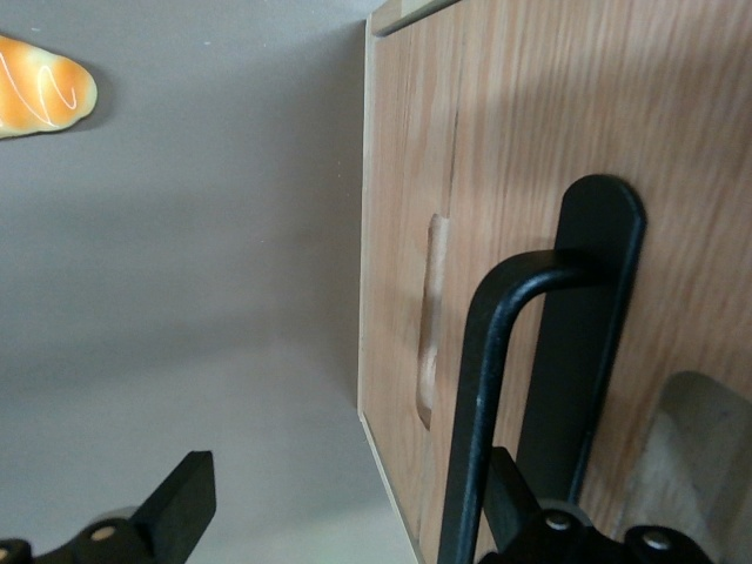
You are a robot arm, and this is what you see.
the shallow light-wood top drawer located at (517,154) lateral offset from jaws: 5.9 cm right
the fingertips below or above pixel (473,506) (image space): above
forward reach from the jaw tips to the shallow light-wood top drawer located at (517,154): 0.7 cm
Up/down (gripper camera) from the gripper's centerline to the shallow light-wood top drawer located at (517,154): up
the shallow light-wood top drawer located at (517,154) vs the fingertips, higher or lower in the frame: higher
